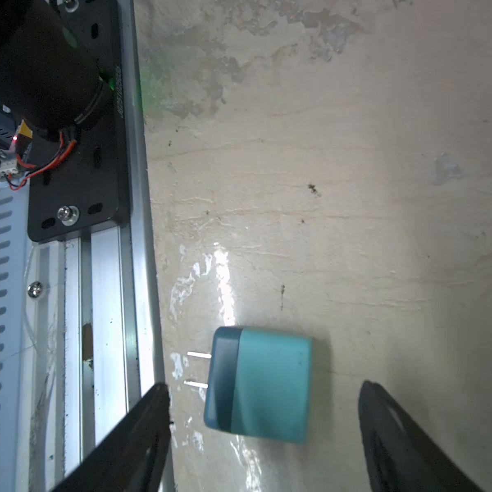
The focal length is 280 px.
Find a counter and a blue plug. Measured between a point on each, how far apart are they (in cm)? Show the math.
Counter: at (431, 213), depth ≈ 14.6 cm
Blue plug: at (260, 383), depth ≈ 12.0 cm
Gap in the image plane ≈ 11.5 cm
Depth gap = 14.6 − 12.0 = 2.6 cm
Distance = √(gap in the image plane² + depth gap²) = √(11.5² + 2.6²) = 11.8 cm
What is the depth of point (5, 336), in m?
0.177
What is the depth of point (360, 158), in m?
0.162
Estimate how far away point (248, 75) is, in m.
0.193
